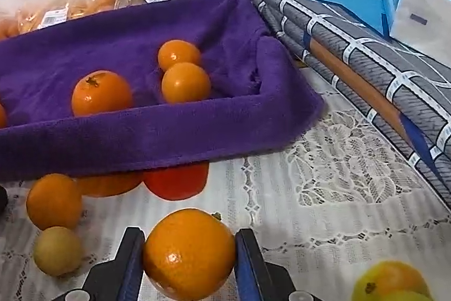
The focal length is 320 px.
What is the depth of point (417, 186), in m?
0.15
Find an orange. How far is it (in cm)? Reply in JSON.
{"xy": [189, 254], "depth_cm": 9.8}
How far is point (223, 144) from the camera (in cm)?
17.8
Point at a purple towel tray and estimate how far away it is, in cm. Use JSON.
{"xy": [99, 139], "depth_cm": 18.1}
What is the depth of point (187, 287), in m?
0.10
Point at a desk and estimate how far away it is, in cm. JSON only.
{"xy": [330, 196], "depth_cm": 15.5}
